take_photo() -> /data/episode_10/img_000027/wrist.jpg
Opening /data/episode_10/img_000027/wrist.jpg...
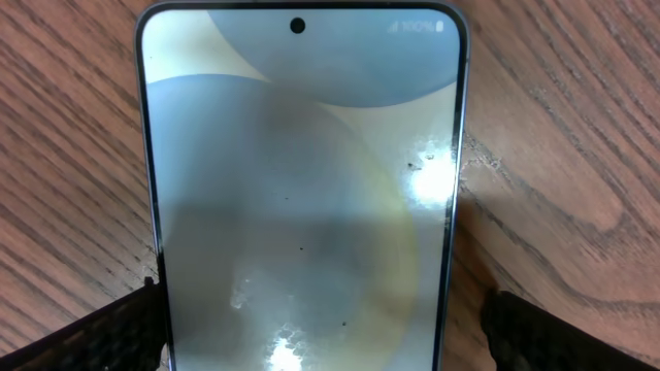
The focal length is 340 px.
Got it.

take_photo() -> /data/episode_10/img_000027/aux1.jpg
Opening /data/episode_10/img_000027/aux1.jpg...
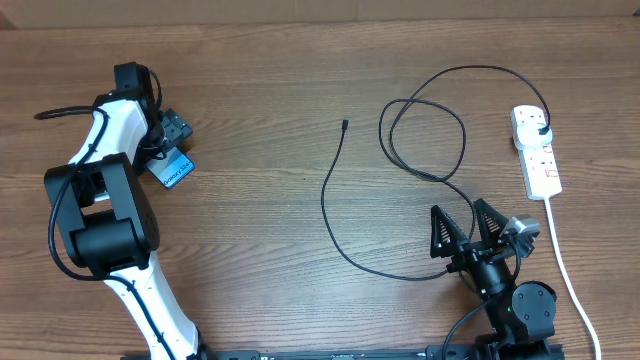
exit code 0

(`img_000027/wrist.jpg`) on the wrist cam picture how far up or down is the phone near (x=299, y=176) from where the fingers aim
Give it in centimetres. Up by 3.8 centimeters.
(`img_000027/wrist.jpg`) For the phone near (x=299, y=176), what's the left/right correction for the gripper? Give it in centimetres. Left by 0.7 centimeters.
